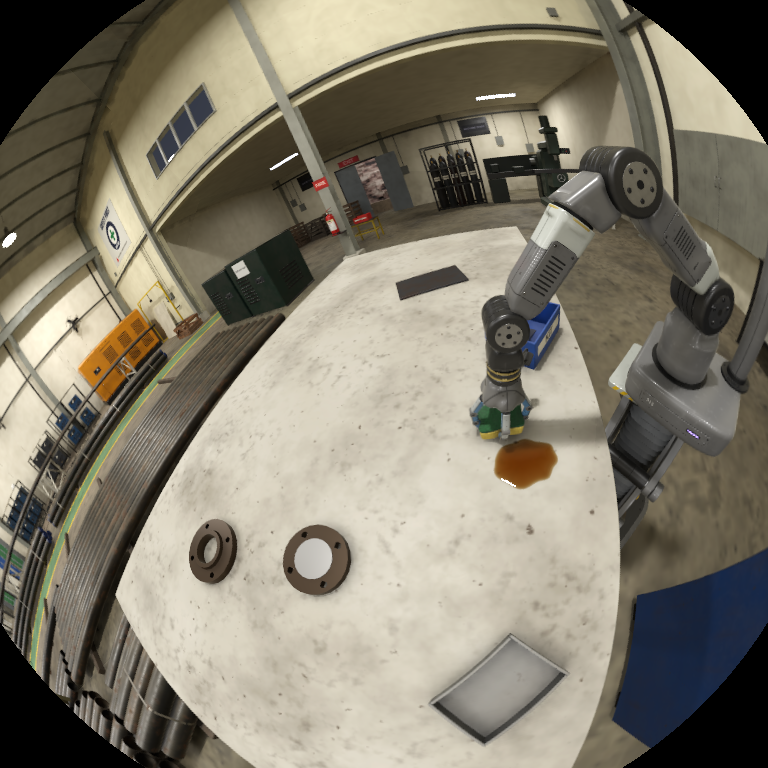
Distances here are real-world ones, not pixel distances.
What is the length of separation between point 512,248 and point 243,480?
150.9 centimetres

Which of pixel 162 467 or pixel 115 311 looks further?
pixel 115 311

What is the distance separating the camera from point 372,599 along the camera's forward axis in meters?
0.356

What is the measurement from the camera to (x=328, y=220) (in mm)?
4030

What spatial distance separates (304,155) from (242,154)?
99.69 inches

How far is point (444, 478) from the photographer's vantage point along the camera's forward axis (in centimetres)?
48.7

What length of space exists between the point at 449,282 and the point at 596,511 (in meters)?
0.966

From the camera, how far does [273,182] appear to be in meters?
9.590

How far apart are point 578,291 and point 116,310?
51.858 ft

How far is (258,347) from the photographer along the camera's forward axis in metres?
3.281

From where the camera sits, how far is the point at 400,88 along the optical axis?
10.983 ft

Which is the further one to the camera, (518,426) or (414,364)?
(414,364)

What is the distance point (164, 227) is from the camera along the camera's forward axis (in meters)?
5.696

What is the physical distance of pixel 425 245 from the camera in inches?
62.46

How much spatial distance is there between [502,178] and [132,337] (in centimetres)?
1386.0

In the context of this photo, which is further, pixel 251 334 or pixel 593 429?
pixel 251 334

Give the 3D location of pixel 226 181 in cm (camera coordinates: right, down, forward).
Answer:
(-466.4, -599.6, 552.9)

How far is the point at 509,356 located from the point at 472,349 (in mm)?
367

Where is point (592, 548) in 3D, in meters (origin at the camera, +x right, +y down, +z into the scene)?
(0.331, 0.261, 0.286)

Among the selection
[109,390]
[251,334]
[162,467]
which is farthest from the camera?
[109,390]

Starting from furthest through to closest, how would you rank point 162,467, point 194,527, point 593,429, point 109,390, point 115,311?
1. point 115,311
2. point 109,390
3. point 162,467
4. point 194,527
5. point 593,429

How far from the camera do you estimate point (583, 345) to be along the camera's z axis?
167.1cm

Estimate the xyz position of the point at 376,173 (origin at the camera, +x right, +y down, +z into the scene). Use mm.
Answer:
(-365, -10242, 10503)
